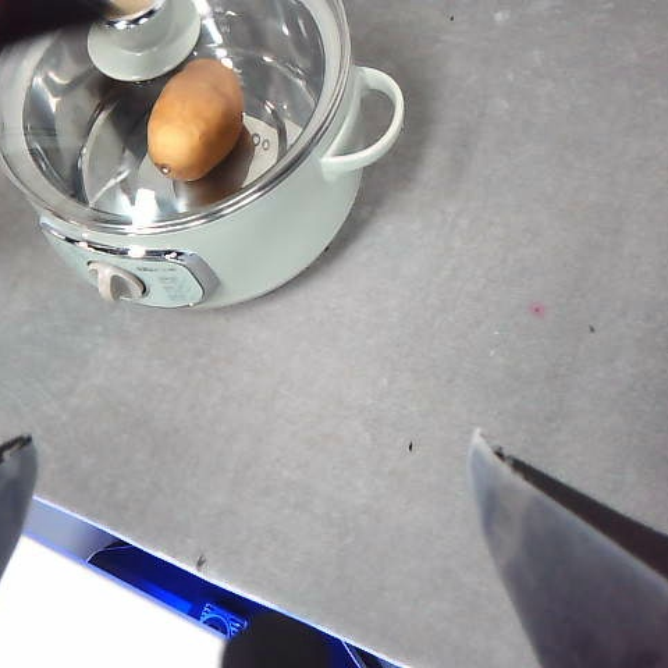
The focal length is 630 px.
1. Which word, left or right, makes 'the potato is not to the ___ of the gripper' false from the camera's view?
left
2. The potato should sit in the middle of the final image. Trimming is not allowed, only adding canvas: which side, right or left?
left
